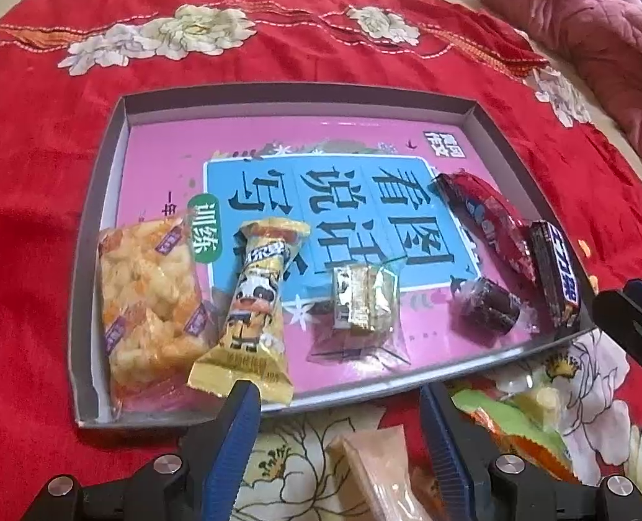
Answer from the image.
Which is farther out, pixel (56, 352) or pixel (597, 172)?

It would be pixel (597, 172).

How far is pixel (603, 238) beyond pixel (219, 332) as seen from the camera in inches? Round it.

Depth difference is 5 inches.

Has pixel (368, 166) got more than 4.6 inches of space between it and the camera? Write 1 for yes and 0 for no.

1

